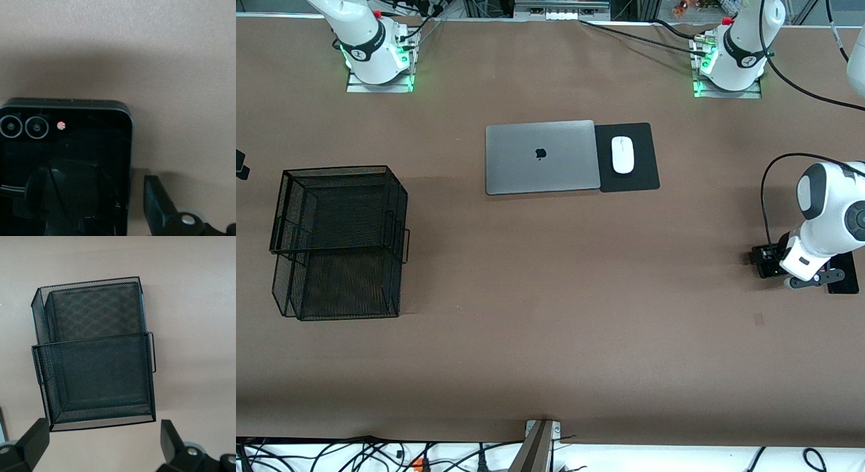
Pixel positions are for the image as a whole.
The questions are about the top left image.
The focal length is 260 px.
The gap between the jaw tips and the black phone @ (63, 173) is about 0.03 meters.
